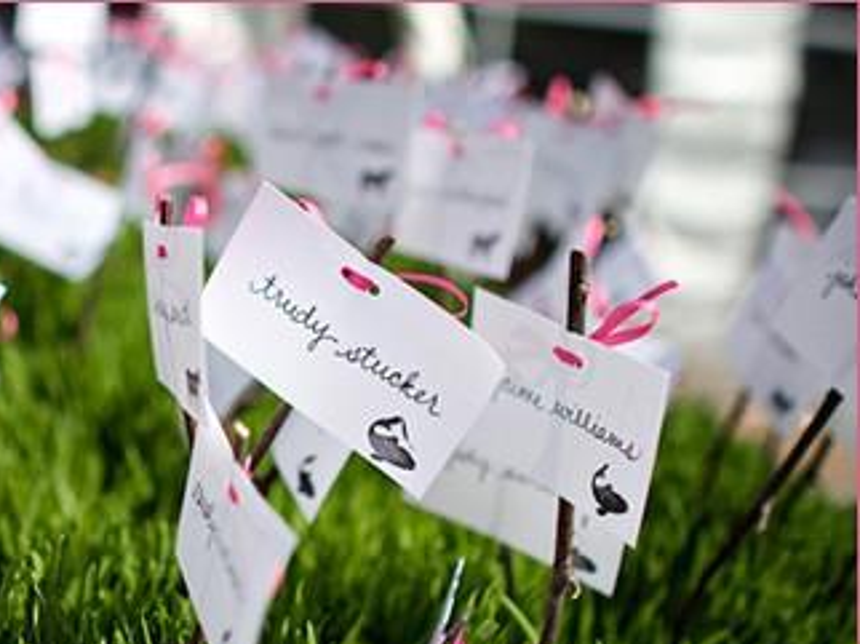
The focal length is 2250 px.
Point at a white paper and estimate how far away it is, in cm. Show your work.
Pixel: (345, 343)
Endpoints: (228, 247), (460, 436)
Span in the image = sqrt((460 - 228)^2 + (436 - 247)^2) = 299 px
Physical span: about 8.5 cm
Depth = focal length * physical span / span in the image = 2250 * 8.5 / 299 = 64.0 cm
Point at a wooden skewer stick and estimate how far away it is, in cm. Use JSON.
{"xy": [562, 509], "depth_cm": 67.9}
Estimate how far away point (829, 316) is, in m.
0.774
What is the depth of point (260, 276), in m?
0.643
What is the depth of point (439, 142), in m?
0.978
